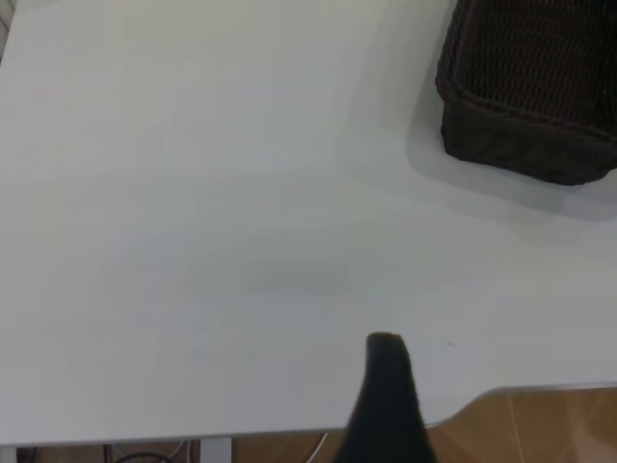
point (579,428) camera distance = 52 in
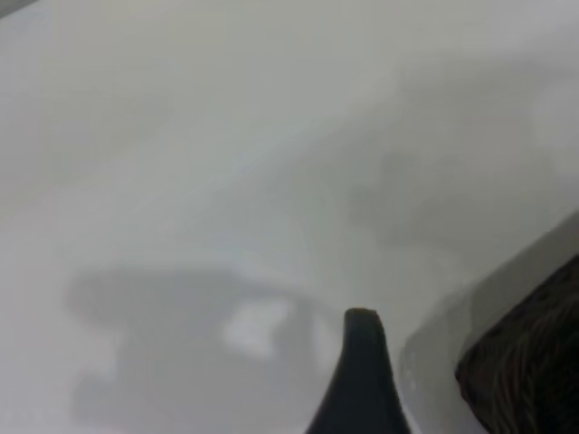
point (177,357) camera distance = 13 in
